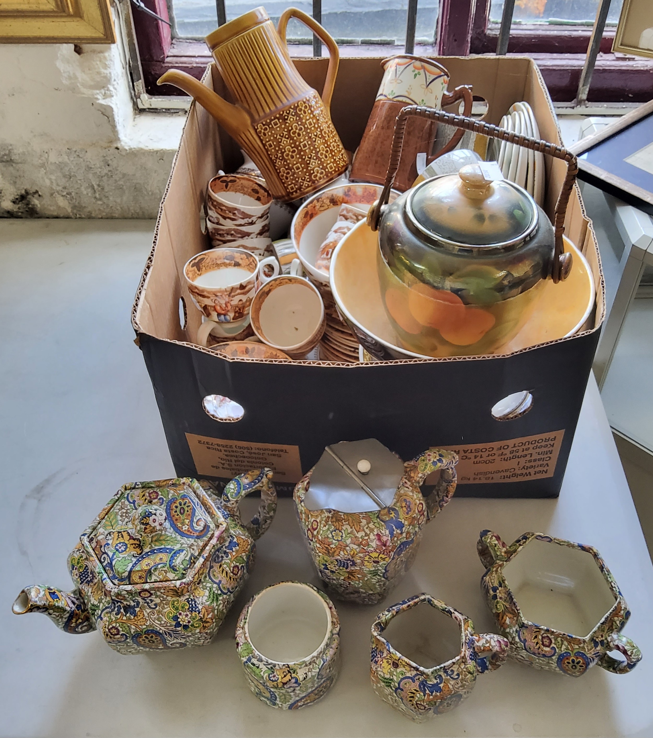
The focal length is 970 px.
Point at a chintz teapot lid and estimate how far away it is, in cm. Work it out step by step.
Position in the image: (154, 534)
Opposite edges: (88, 553), (220, 515)
Span in pixels = √((220 - 88)² + (553 - 515)²) = 137 px
Actual span ≈ 11.1 cm
Distance = focal length · actual span / span in pixels = 970 · 11.1 / 137 = 78.6 cm
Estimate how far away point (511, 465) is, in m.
0.885
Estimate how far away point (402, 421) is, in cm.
82.5
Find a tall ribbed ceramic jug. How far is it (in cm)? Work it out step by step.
Position in the image: (272, 103)
Opposite edges: (229, 22), (318, 189)
Span in pixels = √((318 - 229)² + (189 - 22)²) = 189 px
Actual span ≈ 20.7 cm
Distance = focal length · actual span / span in pixels = 970 · 20.7 / 189 = 106.2 cm
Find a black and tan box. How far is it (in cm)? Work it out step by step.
Position in the image: (360, 388)
Opposite edges: (139, 292), (585, 381)
Span in pixels = √((585 - 139)² + (381 - 292)²) = 455 px
Actual span ≈ 39.4 cm
Distance = focal length · actual span / span in pixels = 970 · 39.4 / 455 = 84.0 cm
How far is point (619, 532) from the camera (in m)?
0.900
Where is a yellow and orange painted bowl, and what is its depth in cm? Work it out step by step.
Position in the image: (394, 343)
Opposite edges: (334, 297), (590, 316)
Span in pixels = √((590 - 334)² + (316 - 297)²) = 257 px
Actual span ≈ 24.1 cm
Distance = focal length · actual span / span in pixels = 970 · 24.1 / 257 = 91.0 cm
